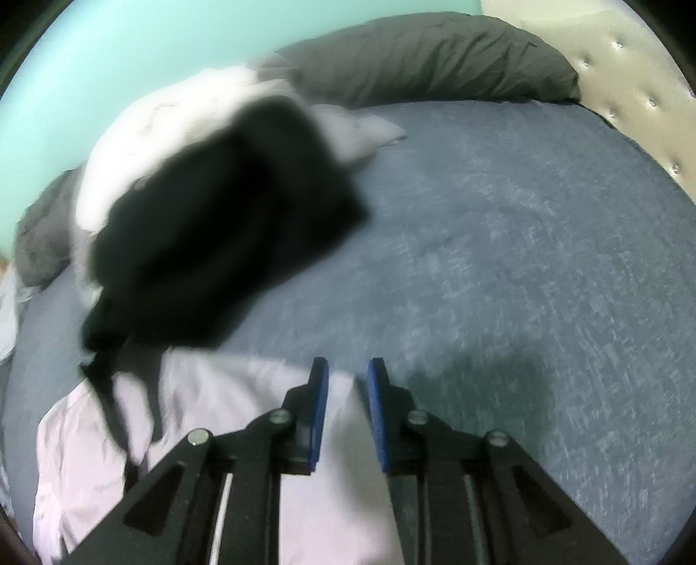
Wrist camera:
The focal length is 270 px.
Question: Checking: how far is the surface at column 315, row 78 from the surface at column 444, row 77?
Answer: 22 cm.

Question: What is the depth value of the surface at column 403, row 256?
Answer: 23 cm.

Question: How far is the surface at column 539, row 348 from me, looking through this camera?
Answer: 16 cm.

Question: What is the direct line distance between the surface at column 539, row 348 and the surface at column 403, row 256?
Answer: 14 cm.

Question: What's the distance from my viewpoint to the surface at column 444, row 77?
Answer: 33 cm.

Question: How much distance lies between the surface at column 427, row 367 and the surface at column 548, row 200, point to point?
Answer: 24 cm.

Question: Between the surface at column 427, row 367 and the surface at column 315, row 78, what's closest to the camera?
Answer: The surface at column 427, row 367.

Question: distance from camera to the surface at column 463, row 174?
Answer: 28 cm.

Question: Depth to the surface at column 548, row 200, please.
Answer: 23 cm.

